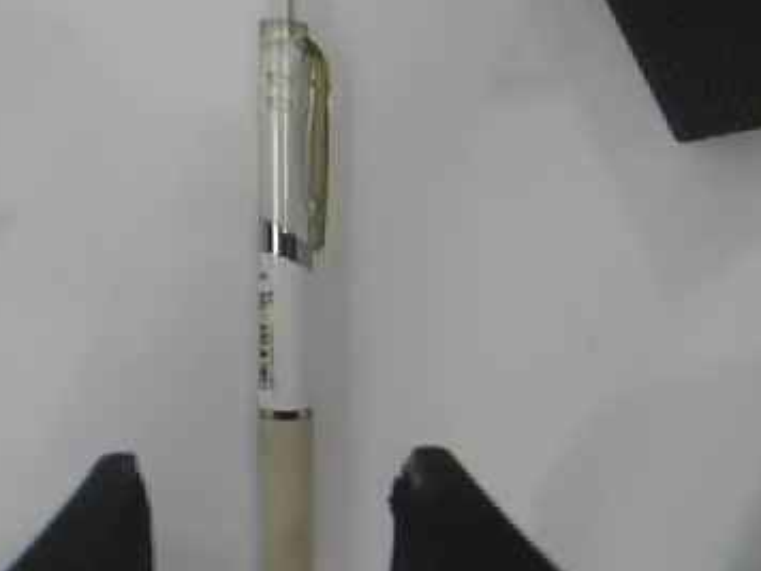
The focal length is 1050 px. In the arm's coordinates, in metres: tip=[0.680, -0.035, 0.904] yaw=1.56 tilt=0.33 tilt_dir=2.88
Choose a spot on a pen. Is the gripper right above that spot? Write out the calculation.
Pen: at (296, 71)
Spot straight below the gripper: (215, 323)
Error right in the image ~ 0.017 m
Error up in the image ~ 0.055 m
Image right, in the arm's axes = (cos(yaw), sin(yaw)) = (cos(1.56), sin(1.56)) = (0.011, 1.000)
Image up, in the arm's axes = (-sin(yaw), cos(yaw)) = (-1.000, 0.011)
Move = error right * image right + error up * image up = 0.017 * (0.011, 1.000) + 0.055 * (-1.000, 0.011) = (-0.055, 0.018) m
Goal = tip + move = (0.680, -0.035) + (-0.055, 0.018) = (0.625, -0.017) m
Distance to move = sqrt((-0.055)**2 + 0.018**2) = 0.058 m
Lined up (within 0.02 m)? 0.058 >= 0.02, so no
